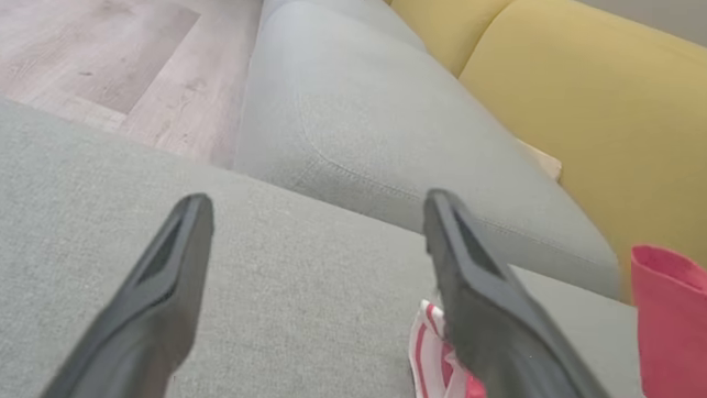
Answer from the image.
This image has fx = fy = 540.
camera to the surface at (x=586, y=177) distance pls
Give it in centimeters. The surface at (x=586, y=177) sits about 105.2 cm away.
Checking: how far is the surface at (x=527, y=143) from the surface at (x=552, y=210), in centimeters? Around 46.4 cm.
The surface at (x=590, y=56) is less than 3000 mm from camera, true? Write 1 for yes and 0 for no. 1
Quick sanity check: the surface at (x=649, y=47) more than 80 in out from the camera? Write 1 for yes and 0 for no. 0
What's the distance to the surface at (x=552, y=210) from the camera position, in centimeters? Roughly 84.0 cm from the viewpoint.
